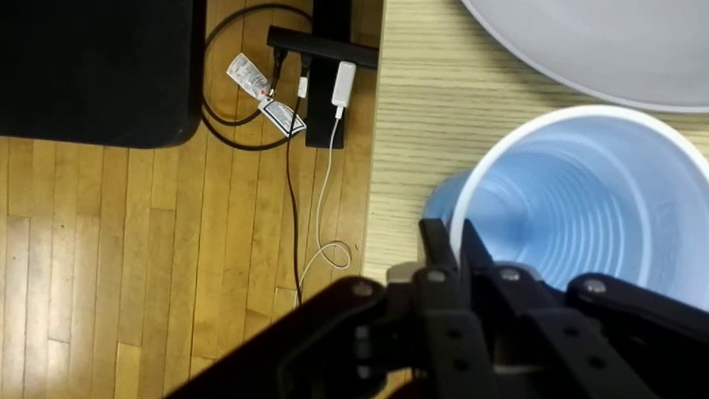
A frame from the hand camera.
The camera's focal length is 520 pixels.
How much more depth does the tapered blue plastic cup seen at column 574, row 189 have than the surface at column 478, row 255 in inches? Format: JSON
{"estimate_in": 3.0}
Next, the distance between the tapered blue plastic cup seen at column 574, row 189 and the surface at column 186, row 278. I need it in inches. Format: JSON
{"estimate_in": 39.2}
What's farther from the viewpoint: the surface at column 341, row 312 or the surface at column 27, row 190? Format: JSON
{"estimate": "surface at column 27, row 190"}
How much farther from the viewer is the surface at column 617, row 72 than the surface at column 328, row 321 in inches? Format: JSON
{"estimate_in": 5.6}
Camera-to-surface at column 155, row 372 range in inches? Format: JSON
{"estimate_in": 44.4}
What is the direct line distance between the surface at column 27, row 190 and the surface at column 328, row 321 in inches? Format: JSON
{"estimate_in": 49.5}
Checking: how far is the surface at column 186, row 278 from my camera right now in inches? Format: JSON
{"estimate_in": 42.9}
